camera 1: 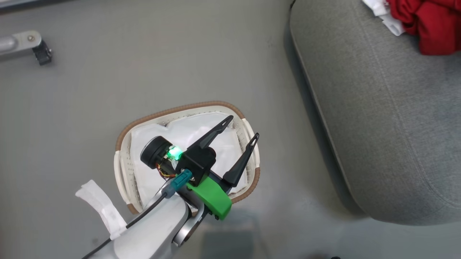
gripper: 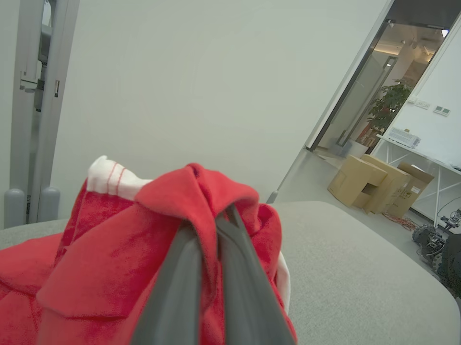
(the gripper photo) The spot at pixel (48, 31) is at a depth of 42.3cm.
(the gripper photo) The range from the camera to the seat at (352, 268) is 54.3cm.
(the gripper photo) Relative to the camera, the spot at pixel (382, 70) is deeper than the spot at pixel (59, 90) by 338.3cm.
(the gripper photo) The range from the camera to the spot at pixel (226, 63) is 66.7cm.
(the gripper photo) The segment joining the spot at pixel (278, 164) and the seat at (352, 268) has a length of 57.0cm.
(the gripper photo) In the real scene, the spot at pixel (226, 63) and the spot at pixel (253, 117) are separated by 21.5cm, point to point.
